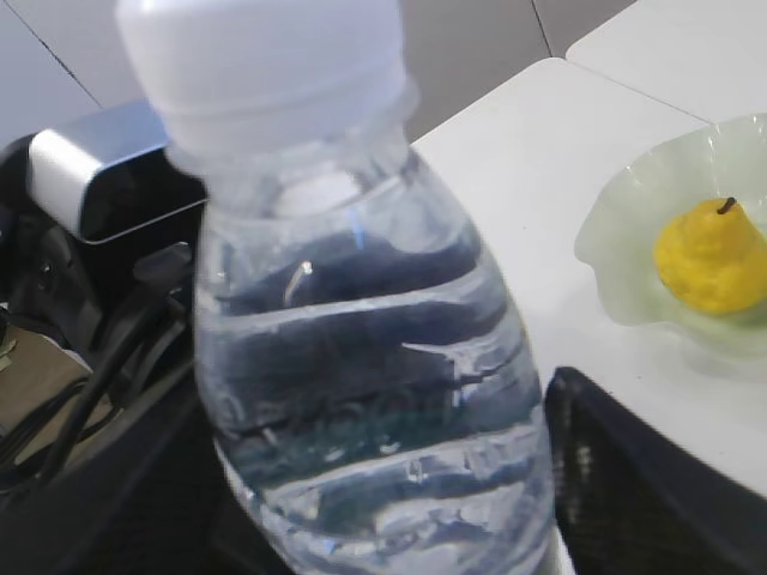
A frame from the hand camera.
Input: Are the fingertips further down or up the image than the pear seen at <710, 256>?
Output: down
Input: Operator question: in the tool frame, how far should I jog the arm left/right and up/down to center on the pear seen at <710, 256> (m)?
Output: 0.212 metres to the right, 0.077 metres down
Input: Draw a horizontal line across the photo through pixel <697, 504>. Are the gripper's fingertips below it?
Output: no
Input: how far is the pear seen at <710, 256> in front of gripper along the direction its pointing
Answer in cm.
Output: 23.5 centimetres
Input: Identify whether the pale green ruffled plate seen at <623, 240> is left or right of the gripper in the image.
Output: right
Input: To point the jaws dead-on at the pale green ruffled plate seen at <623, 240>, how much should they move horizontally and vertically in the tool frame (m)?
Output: 0.193 metres to the right, 0.098 metres down
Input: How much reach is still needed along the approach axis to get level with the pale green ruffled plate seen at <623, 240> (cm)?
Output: 31.6 centimetres
